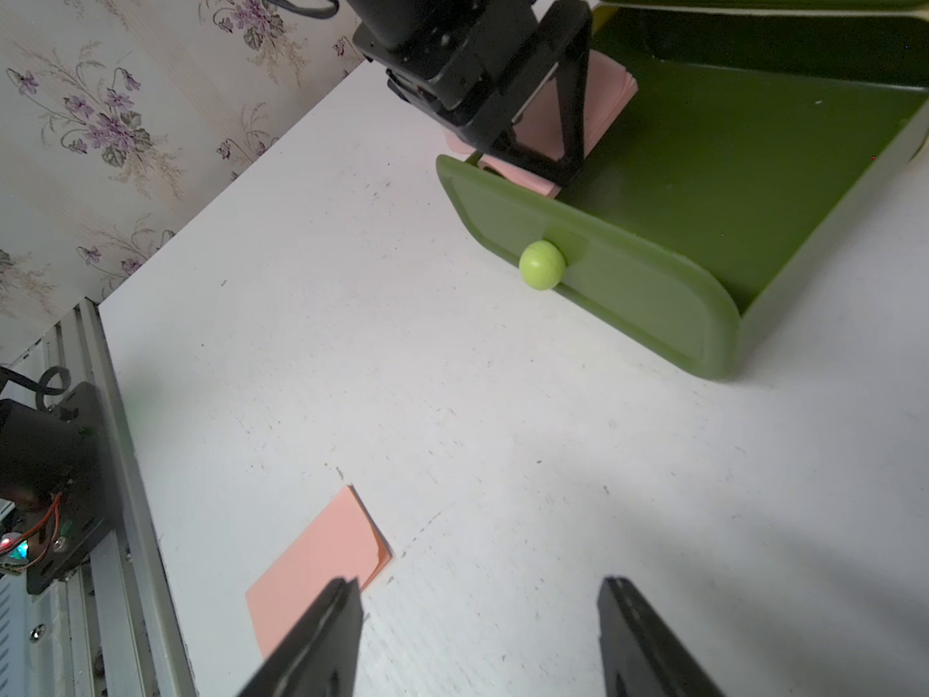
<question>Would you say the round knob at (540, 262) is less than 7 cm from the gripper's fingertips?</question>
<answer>no</answer>
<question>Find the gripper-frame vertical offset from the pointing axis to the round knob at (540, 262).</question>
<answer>up 2.8 cm</answer>
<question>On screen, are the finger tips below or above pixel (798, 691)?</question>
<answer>above</answer>
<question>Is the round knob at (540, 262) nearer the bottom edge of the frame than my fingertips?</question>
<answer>no</answer>
